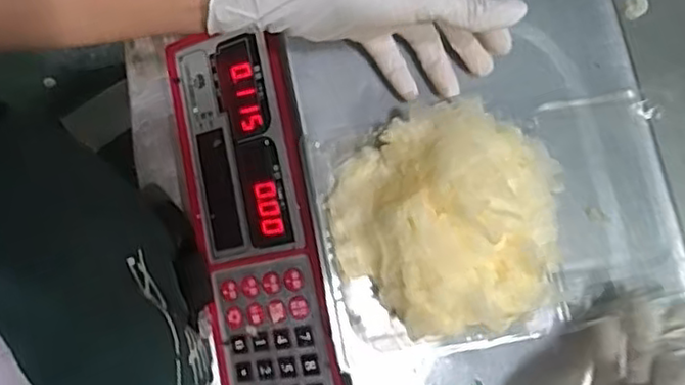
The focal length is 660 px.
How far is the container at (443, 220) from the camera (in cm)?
36.7
